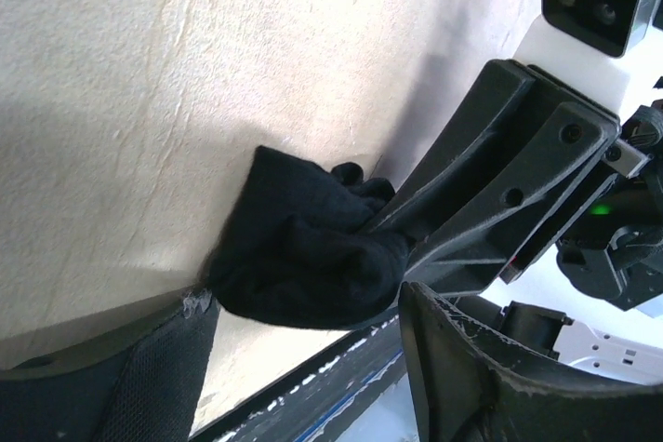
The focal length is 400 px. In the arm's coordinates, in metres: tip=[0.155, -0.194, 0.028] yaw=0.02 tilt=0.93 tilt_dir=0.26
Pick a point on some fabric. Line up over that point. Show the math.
Fabric: at (307, 274)
Going straight down, the gripper lands at: (316, 290)
Error right in the image ~ 0.001 m
Error up in the image ~ 0.004 m
Image right, in the arm's axes = (cos(yaw), sin(yaw)) = (cos(0.02), sin(0.02)) = (1.000, 0.020)
Image up, in the arm's axes = (-sin(yaw), cos(yaw)) = (-0.020, 1.000)
Move = error right * image right + error up * image up = 0.001 * (1.000, 0.020) + 0.004 * (-0.020, 1.000) = (0.001, 0.004) m
Goal = tip + move = (0.155, -0.194) + (0.001, 0.004) = (0.156, -0.190) m
Distance to move = sqrt(0.001**2 + 0.004**2) = 0.004 m
Already lined up (within 0.02 m)? 0.004 < 0.02, so yes
